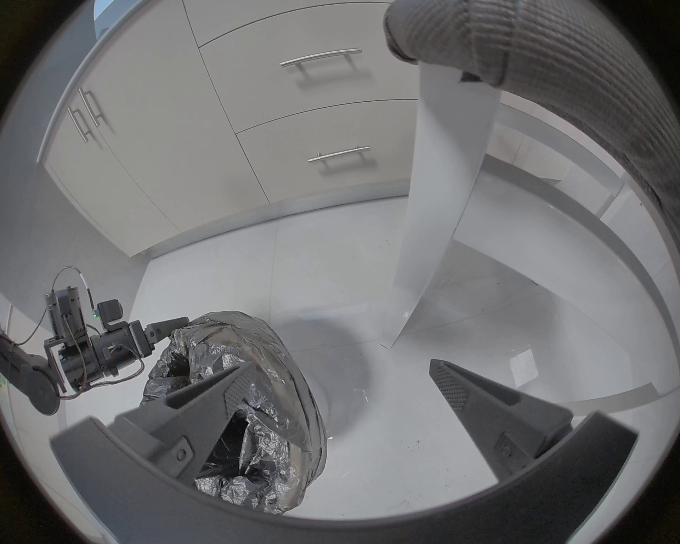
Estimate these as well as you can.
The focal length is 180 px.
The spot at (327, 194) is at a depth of 569 mm.
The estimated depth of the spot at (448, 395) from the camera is 73 mm.
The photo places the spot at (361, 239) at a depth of 536 mm.
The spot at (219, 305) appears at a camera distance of 492 mm.
